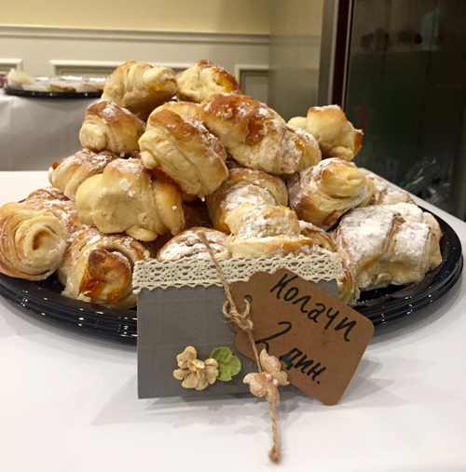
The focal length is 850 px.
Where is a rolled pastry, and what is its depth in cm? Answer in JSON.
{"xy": [257, 135], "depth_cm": 56.1}
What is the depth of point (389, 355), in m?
0.489
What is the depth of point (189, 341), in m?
0.436
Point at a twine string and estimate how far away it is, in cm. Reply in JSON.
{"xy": [247, 329], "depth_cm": 42.8}
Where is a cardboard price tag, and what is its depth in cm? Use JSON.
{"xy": [304, 332], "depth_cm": 43.4}
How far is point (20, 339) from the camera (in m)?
0.501
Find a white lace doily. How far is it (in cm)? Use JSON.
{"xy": [231, 271], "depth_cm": 43.5}
